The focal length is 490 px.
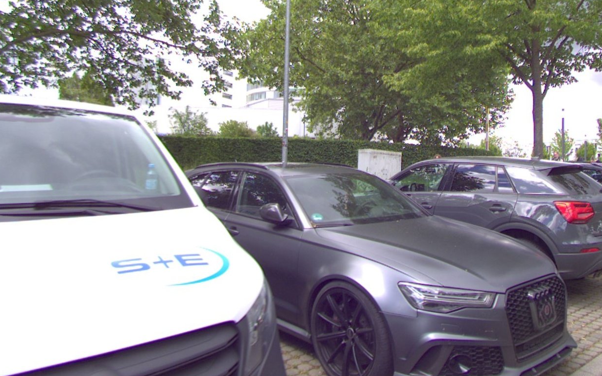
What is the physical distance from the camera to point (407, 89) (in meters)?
9.51

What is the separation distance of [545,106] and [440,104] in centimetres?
1178

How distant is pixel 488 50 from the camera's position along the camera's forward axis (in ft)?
27.7

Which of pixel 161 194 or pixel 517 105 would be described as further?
pixel 517 105

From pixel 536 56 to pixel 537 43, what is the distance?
218 millimetres

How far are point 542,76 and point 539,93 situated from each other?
318 mm

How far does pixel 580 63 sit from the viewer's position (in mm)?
8942

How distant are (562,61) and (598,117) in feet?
82.7

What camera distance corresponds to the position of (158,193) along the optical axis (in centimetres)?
273

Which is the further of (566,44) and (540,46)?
(566,44)

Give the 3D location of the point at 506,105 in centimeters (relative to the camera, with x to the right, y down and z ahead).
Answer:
(1402, -534, 3207)

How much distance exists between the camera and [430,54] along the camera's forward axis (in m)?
7.84

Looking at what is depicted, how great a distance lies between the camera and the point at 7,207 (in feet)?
6.62

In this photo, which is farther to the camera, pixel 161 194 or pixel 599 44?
pixel 599 44

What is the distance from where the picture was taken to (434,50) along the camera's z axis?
25.4 ft

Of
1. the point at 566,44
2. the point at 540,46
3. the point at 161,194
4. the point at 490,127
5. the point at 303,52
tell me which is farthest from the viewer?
the point at 490,127

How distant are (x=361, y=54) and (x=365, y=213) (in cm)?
1603

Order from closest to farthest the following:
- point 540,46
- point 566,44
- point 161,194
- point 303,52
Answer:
point 161,194 → point 540,46 → point 566,44 → point 303,52

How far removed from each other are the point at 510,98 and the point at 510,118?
4.54 feet

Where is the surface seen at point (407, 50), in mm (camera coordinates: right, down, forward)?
(1909, -2364, 8460)

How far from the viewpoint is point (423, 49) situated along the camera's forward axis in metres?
7.98

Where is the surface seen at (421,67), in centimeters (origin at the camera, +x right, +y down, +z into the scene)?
(213, -203, 831)

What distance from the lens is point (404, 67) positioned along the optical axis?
9.69 metres
